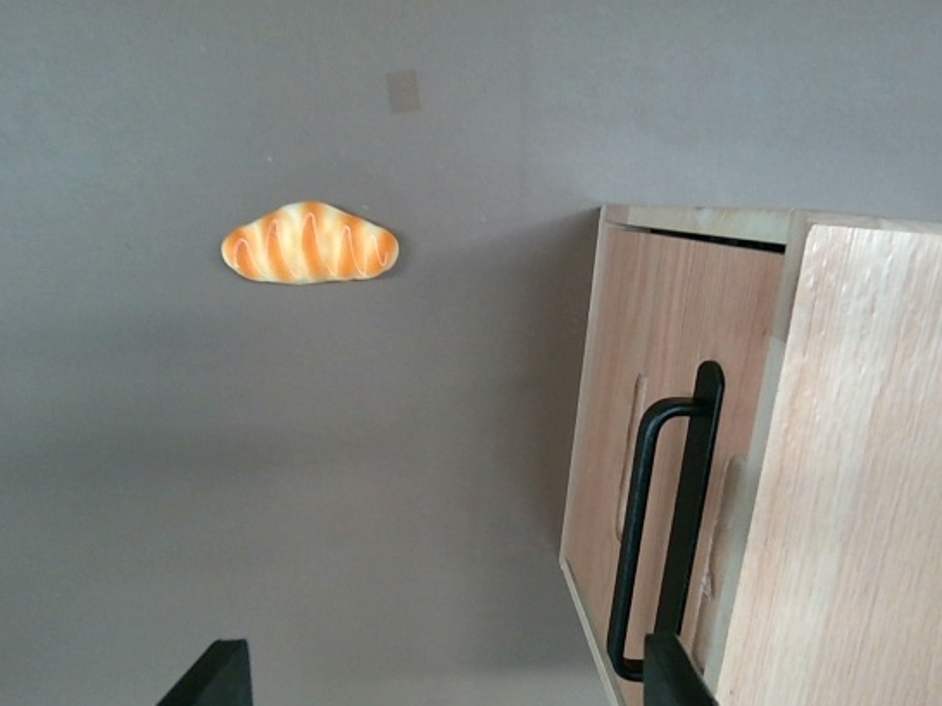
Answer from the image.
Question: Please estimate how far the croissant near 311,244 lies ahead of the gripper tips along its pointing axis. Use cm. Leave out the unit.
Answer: 37.7

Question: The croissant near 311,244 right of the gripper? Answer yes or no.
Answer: No

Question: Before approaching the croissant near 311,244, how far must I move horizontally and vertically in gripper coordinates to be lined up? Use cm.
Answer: left 12.6; up 11.3

